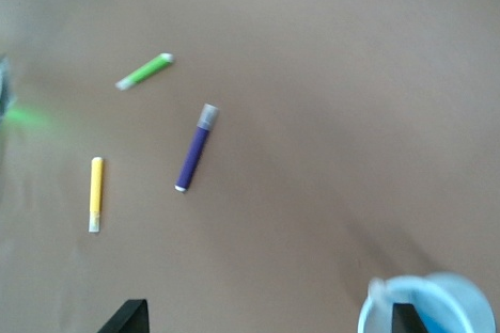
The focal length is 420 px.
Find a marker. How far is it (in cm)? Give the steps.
Location: (207, 116)
Opposite edges: (179, 190), (212, 106)
Apparent size = √((212 − 179)² + (190 − 106)²) = 90 px
Physical size ≈ 13.0 cm
Distance from the camera = focal length × physical size ÷ apparent size = 420 × 13.0 ÷ 90 = 60.7 cm
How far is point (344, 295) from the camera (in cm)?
43.7
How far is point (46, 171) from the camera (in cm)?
84.9
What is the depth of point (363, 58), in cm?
47.2
